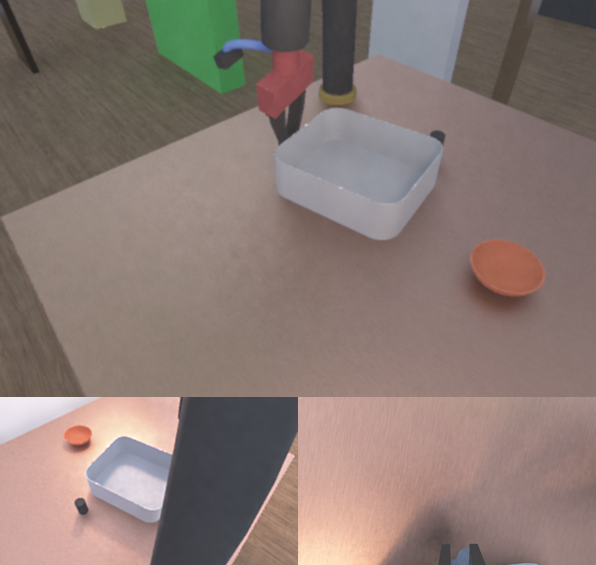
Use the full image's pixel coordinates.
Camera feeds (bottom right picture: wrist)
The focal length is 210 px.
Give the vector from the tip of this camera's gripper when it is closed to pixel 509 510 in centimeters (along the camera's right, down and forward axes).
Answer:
(5.0, -3.4, 3.2)

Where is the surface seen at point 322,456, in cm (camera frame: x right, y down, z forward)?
(-10.1, -1.9, 17.4)

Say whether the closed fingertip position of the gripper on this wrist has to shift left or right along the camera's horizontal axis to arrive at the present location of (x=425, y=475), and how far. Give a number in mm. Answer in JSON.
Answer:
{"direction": "left", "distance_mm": 30}

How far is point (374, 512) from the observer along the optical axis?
187mm

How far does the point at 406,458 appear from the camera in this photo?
0.608ft

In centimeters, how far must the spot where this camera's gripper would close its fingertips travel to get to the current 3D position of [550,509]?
10.6

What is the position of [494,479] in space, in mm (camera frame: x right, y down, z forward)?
(44, -2, 201)

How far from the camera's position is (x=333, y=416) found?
0.563 ft

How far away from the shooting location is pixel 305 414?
0.552ft

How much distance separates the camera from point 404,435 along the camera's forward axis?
0.600ft

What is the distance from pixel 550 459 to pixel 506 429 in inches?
2.15

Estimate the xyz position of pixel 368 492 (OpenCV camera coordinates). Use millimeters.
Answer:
(-67, 10, 184)

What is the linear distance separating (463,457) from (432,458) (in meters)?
0.028

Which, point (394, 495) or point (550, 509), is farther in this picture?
point (550, 509)

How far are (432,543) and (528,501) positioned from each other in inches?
3.95

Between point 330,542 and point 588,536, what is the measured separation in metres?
0.253

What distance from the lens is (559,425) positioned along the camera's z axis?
205 millimetres

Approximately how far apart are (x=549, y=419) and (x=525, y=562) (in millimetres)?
142

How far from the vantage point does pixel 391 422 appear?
0.180 metres

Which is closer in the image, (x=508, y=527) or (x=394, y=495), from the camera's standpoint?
(x=394, y=495)

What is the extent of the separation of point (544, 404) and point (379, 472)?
6.41 inches

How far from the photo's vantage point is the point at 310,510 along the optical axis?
0.178 metres

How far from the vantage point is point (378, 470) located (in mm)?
183
